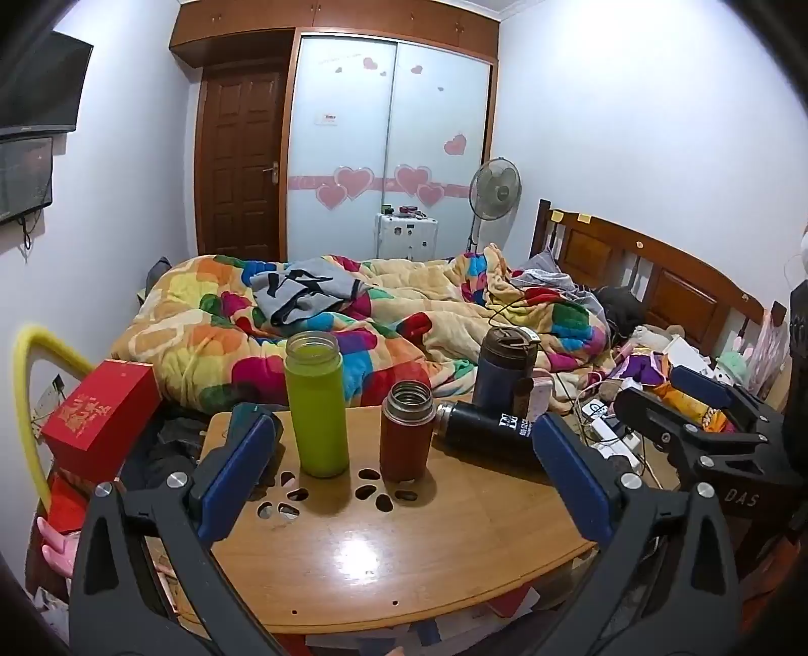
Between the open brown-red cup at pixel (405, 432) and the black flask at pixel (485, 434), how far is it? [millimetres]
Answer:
128 millimetres
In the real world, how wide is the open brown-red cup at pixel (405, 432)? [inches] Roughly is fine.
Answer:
2 inches
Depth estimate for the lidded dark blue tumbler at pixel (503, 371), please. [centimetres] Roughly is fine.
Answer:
40 centimetres
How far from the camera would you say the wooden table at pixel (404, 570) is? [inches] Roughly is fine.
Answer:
10 inches
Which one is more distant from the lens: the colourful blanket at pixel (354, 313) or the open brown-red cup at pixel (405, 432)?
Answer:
the colourful blanket
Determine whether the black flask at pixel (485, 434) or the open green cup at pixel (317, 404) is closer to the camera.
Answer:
the open green cup
